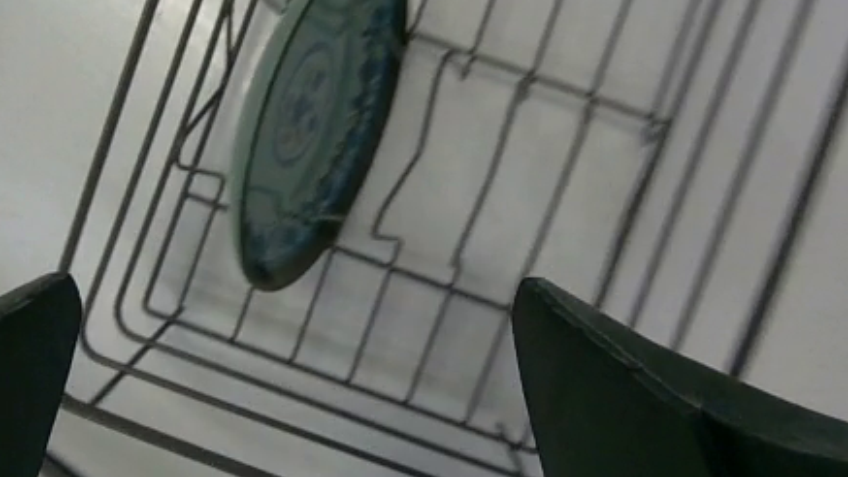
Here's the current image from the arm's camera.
In the gripper's forward direction, the gap from the tips to the teal plate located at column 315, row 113 measures 5.7 in.
